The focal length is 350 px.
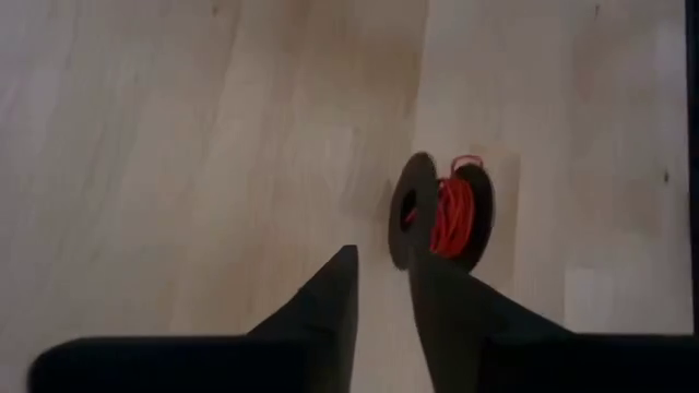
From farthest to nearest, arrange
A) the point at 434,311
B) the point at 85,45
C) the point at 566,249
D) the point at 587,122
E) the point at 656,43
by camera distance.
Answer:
the point at 656,43, the point at 587,122, the point at 566,249, the point at 85,45, the point at 434,311

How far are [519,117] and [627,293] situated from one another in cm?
15.7

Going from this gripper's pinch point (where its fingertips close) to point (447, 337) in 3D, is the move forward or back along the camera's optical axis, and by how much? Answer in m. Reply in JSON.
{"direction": "back", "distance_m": 0.033}

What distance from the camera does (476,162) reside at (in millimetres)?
255

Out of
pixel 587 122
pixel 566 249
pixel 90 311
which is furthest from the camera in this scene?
pixel 587 122

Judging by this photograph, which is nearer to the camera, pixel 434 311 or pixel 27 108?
pixel 434 311

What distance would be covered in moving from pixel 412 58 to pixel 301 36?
8.0cm

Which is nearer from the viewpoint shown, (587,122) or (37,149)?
(37,149)

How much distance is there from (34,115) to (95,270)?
9.5 centimetres

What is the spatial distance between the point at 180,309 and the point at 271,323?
0.17m

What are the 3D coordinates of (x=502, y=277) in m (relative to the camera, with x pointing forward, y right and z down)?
(0.245, 0.105, 0.055)

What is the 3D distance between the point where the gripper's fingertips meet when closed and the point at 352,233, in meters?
0.12

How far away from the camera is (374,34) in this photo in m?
0.25

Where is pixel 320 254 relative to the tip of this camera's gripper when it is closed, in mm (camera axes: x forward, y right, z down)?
(111, -30, 15)

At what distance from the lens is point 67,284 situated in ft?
0.62

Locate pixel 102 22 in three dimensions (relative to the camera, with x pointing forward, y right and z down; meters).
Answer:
(0.214, -0.153, -0.109)

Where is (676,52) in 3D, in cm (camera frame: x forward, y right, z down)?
(31.8, 29.6, -13.3)

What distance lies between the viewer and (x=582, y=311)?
25.5cm

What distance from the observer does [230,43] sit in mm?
230

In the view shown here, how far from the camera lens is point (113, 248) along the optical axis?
0.20 meters

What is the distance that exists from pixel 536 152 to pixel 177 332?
27.3 cm

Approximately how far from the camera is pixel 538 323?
6.2 centimetres

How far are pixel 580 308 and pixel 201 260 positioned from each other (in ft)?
0.86

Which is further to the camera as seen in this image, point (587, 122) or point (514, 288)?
point (587, 122)

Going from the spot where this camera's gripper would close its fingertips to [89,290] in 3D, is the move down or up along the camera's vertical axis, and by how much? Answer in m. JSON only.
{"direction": "down", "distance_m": 0.031}

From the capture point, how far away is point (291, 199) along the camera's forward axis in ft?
0.73

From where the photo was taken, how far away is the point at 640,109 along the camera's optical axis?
298 millimetres
